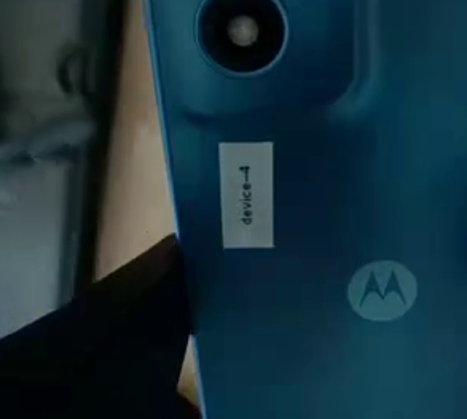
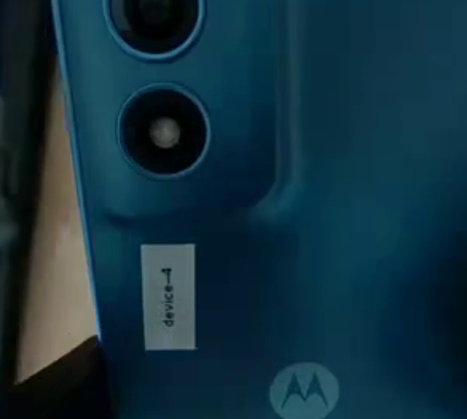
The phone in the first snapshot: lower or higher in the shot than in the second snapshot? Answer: Higher
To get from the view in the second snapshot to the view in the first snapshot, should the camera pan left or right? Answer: Left
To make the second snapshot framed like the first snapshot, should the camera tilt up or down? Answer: Down
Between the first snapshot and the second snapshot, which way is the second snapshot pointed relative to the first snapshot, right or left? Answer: Right
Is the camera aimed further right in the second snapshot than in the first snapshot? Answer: Yes
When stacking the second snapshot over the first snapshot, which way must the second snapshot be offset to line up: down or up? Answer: Up
